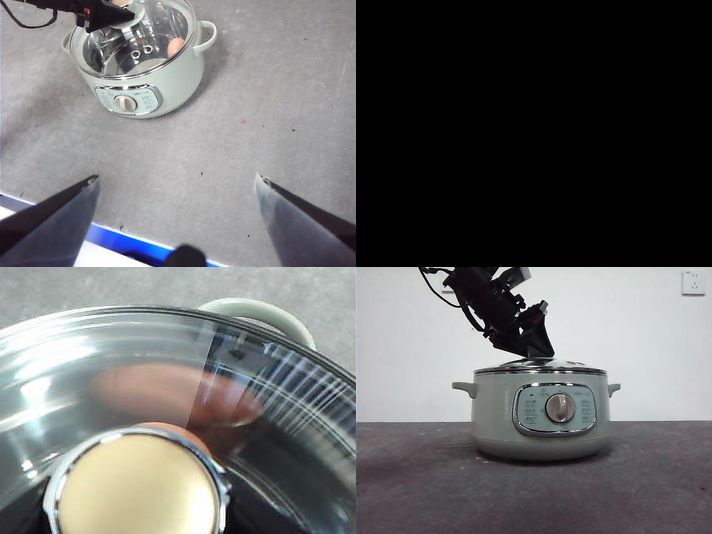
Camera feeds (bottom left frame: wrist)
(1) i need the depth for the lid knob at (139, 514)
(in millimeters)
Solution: 105 millimeters
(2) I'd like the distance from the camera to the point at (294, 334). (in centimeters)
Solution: 24.6 centimeters
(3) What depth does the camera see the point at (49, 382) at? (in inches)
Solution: 8.0 inches
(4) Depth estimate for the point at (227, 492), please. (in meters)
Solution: 0.118 meters
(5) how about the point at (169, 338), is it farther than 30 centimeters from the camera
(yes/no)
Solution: No
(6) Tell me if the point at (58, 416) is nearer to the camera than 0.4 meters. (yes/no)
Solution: Yes
